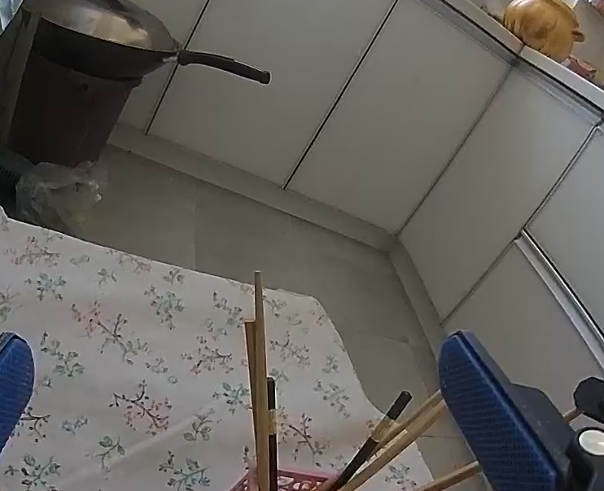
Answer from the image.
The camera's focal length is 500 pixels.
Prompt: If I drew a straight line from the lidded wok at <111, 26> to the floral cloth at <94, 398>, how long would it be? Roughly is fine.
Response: 0.67 m

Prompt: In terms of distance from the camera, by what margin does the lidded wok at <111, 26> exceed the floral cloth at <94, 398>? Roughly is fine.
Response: 0.38 m

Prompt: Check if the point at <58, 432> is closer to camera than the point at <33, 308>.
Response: Yes

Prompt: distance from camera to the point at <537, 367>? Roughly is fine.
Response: 0.95 m

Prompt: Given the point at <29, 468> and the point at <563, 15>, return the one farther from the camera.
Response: The point at <563, 15>

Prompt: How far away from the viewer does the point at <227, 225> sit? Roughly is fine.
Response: 1.27 m

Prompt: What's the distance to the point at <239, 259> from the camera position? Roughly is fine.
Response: 1.19 m

